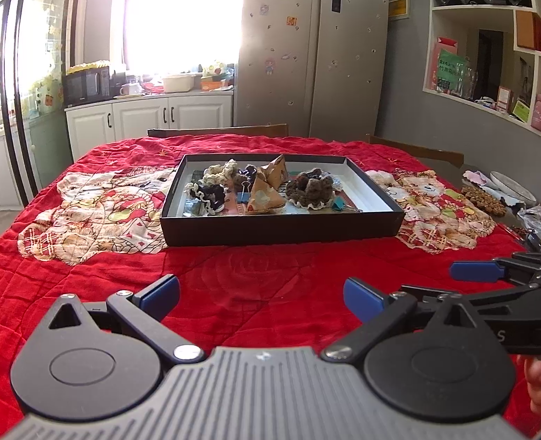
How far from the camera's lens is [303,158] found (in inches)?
19.44

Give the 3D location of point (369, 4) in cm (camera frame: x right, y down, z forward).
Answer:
(62.0, -131.6, 109.6)

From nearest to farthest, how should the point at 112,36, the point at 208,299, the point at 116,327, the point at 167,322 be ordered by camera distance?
the point at 116,327, the point at 167,322, the point at 208,299, the point at 112,36

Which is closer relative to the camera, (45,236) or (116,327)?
(116,327)

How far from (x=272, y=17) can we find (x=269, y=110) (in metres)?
0.566

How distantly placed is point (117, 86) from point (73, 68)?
17.32 inches

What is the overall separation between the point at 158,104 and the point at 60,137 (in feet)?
3.207

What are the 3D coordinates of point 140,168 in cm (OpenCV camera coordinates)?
(-27.0, -10.7, 48.7)

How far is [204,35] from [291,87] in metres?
1.105

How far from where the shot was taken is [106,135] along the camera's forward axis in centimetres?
162.7

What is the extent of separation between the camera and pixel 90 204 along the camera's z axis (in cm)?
35.7

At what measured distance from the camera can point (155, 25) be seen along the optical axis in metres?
1.613

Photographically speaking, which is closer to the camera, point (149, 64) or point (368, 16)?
point (368, 16)

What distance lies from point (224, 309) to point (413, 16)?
1.772 m

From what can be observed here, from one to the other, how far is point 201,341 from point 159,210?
0.226 metres

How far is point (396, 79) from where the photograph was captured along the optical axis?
133.7 cm

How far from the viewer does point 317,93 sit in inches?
54.99

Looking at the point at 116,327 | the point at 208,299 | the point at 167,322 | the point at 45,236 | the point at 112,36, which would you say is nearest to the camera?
the point at 116,327

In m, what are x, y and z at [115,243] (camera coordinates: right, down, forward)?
(-0.196, 0.030, 0.287)

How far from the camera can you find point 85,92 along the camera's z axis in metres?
1.423

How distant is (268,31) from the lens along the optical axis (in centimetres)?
115.8

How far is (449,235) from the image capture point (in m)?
0.359

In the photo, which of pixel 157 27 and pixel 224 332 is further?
pixel 157 27
